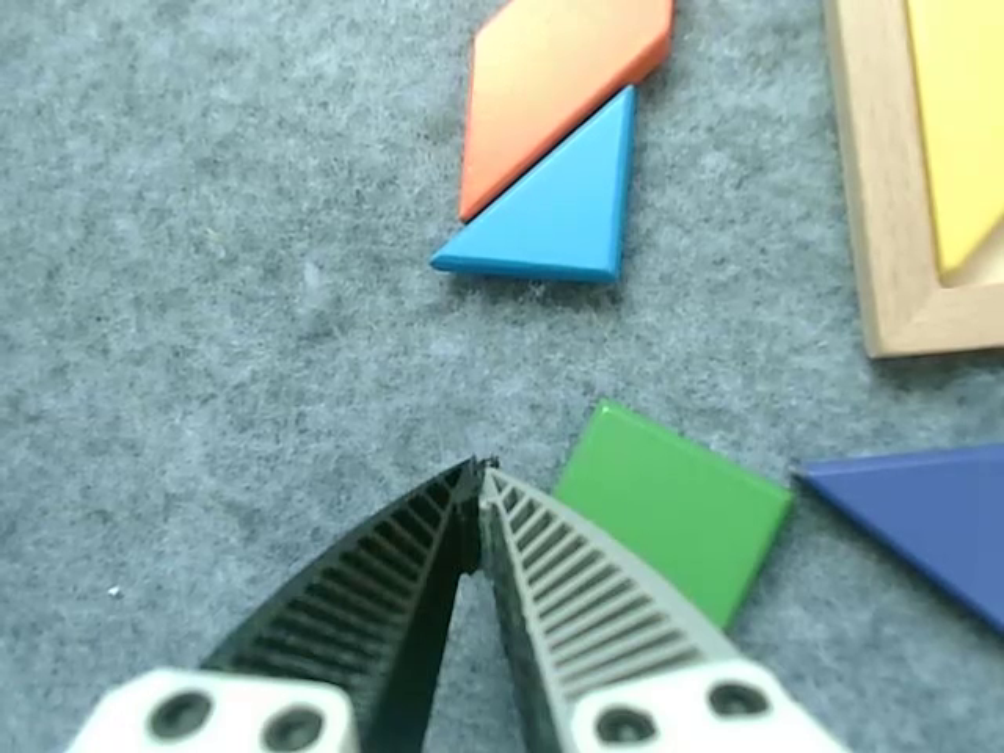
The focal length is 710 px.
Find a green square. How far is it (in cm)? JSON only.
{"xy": [702, 518], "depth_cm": 11.8}
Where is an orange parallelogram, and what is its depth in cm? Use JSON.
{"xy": [552, 58], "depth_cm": 12.7}
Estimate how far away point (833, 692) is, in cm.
12.1
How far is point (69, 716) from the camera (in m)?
0.147
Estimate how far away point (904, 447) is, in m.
0.121
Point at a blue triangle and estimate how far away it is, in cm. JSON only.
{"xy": [556, 226], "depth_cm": 12.5}
